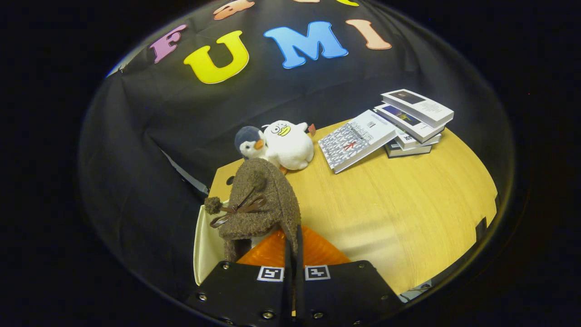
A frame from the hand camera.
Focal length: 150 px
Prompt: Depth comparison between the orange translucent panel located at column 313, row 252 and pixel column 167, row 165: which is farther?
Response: Pixel column 167, row 165.

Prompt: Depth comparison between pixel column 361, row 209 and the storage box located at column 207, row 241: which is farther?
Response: Pixel column 361, row 209.

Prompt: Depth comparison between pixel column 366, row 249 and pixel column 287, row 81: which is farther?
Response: Pixel column 287, row 81.

